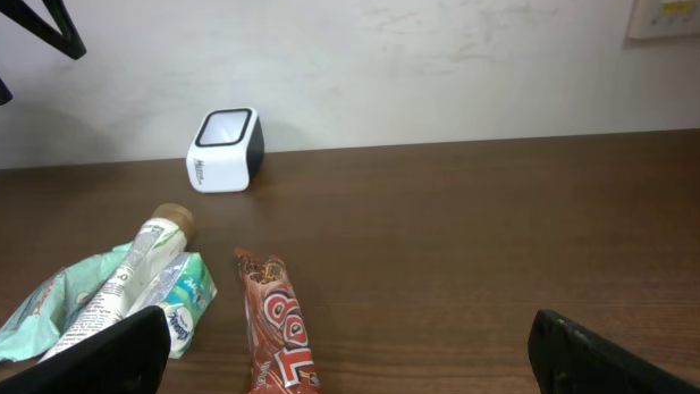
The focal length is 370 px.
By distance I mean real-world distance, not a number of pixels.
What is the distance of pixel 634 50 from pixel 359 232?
1.562 feet

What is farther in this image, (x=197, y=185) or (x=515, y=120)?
(x=515, y=120)

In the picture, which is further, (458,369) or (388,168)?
(388,168)

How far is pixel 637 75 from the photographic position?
1.757 ft

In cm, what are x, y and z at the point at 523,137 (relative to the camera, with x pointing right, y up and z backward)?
(28.2, 9.6, -59.7)

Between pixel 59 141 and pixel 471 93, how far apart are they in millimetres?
744

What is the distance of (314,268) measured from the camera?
370mm

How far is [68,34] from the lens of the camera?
26.8cm

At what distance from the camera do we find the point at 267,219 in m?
0.46

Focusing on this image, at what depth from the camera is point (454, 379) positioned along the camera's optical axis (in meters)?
0.26

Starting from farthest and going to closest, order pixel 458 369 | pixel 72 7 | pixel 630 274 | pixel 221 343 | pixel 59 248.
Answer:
pixel 72 7 → pixel 59 248 → pixel 630 274 → pixel 221 343 → pixel 458 369

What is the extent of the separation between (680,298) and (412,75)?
0.42m

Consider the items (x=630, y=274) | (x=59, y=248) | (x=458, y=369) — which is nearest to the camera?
(x=458, y=369)

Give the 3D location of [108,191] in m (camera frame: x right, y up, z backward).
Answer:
(-0.385, 0.009, -0.579)

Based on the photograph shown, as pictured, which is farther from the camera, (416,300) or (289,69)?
(289,69)

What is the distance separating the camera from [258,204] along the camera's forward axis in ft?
1.61

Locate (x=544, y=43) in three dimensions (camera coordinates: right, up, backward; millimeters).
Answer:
(279, 220, -525)

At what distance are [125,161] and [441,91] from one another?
0.58m

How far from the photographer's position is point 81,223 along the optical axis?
49.7 centimetres

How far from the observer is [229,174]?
0.52 meters

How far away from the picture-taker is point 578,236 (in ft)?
1.22

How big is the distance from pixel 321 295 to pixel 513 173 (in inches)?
12.60

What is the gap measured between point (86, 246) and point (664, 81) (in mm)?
822
